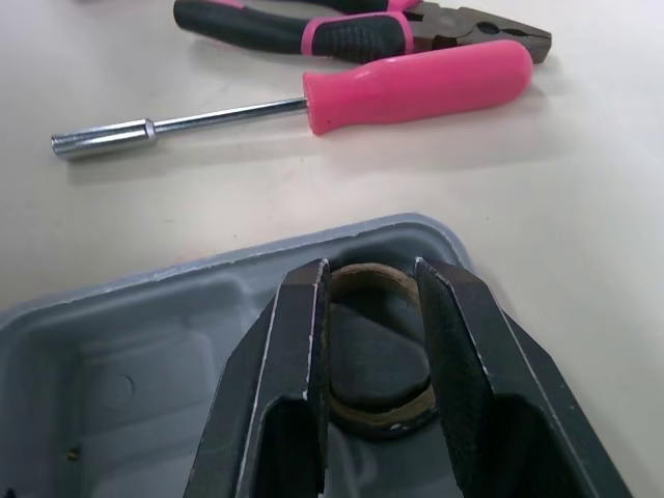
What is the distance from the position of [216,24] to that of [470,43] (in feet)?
0.310

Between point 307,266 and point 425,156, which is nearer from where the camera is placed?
point 307,266

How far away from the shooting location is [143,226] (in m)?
0.124

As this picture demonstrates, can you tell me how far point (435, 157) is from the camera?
0.140m

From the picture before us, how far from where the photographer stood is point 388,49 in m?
0.147

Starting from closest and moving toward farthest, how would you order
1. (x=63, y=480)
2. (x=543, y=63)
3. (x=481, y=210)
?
1. (x=63, y=480)
2. (x=481, y=210)
3. (x=543, y=63)

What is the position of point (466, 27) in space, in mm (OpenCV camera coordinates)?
(50, -83, 150)

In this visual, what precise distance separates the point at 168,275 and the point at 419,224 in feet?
0.209

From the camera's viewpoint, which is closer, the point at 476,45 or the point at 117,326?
the point at 117,326

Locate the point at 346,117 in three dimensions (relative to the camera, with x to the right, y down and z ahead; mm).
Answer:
(4, -44, 136)

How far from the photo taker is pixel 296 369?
2.39 inches

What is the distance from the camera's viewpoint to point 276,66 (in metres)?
0.160

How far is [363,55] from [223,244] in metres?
0.088

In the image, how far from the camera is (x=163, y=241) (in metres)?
0.122

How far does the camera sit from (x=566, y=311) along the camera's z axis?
0.375 feet

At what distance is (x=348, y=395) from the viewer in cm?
9.8

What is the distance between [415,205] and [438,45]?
0.218ft

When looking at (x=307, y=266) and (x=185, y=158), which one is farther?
(x=185, y=158)

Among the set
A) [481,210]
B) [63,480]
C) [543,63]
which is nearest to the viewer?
[63,480]

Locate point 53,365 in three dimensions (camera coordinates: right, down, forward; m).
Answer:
(-0.068, 0.028, 0.098)

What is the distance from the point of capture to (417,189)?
13.4cm

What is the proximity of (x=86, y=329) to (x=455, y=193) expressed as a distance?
0.114 m

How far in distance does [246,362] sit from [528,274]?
0.299ft
